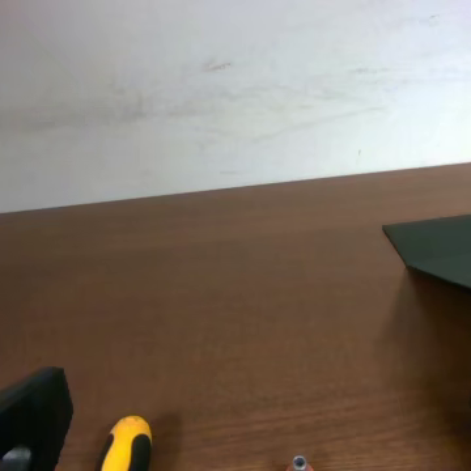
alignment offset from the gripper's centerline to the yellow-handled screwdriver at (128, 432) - 8.5 centimetres to the left, 14.1 centimetres down
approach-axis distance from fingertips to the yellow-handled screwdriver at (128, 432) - 10.2 centimetres
